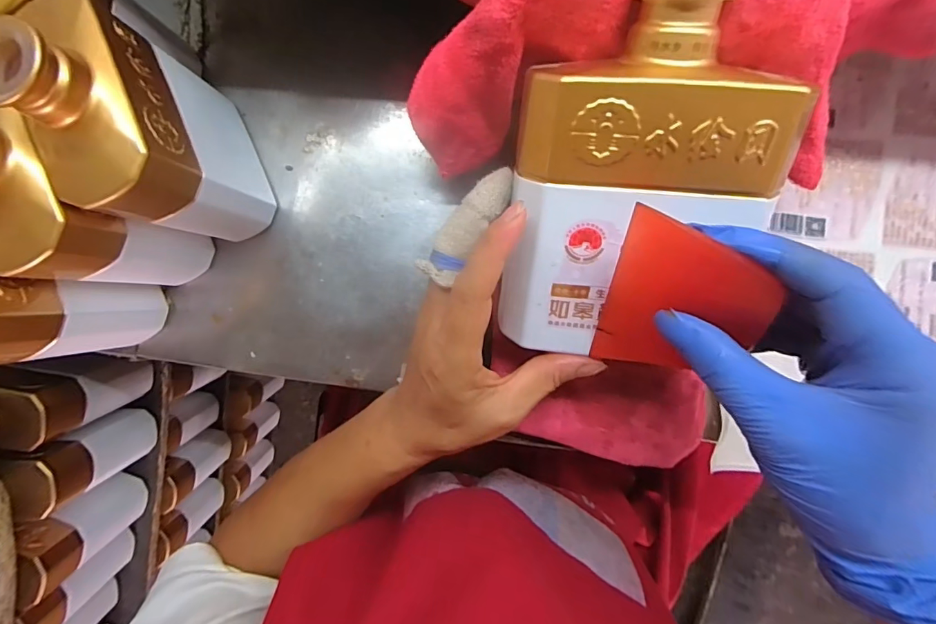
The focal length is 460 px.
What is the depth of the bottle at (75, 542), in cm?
45.4
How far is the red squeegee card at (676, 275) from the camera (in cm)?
19.8
